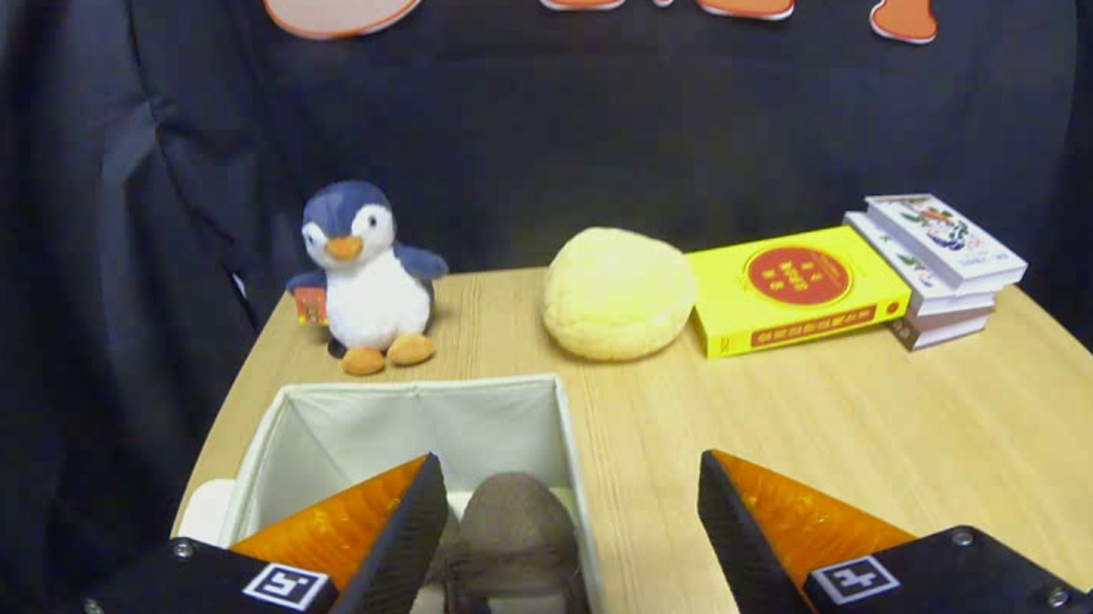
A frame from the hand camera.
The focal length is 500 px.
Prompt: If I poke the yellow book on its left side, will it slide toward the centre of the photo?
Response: no

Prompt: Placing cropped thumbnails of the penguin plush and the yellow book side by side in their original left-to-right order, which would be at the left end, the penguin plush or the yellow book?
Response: the penguin plush

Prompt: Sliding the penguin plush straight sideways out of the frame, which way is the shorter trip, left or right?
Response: left

